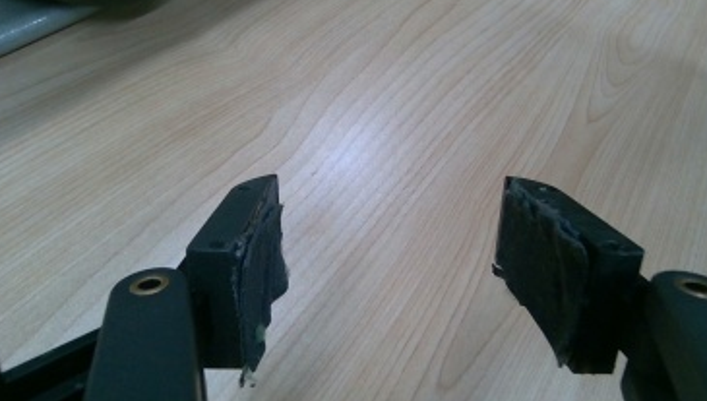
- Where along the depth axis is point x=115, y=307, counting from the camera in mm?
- Point x=115, y=307 sits about 64mm away.
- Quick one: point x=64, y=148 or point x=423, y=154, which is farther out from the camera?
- I think point x=423, y=154.
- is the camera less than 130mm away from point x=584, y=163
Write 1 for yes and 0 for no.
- 0
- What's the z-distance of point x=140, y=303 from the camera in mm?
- 65mm from the camera.
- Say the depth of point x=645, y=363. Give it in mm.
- Roughly 68mm from the viewpoint.
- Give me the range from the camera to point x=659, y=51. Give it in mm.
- Looks like 309mm.
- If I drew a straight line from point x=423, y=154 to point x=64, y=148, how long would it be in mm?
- It comes to 158mm.
